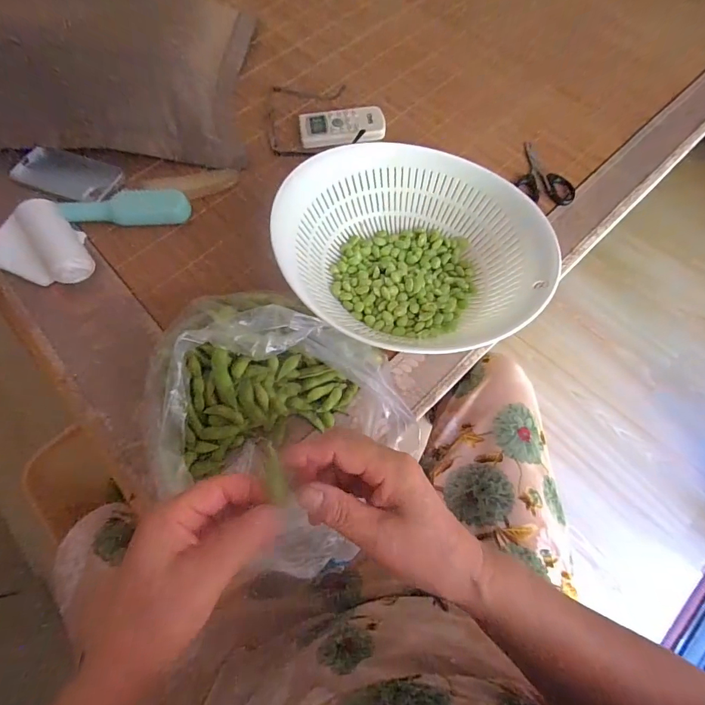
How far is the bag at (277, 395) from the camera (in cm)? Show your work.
Edges: (185, 312), (418, 459)
Actual size: about 26.4 cm
Size in the image = sqrt((418 - 185)^2 + (459 - 312)^2) = 275 px
Focal length: about 390 px
Depth = focal length * actual size / size in the image = 390 * 26.4 / 275 = 37.4 cm
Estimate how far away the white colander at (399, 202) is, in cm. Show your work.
Edges: (271, 246), (560, 246)
Actual size: about 32.4 cm
Size in the image = 560 - 271 = 289 px
Depth = focal length * actual size / size in the image = 390 * 32.4 / 289 = 43.7 cm
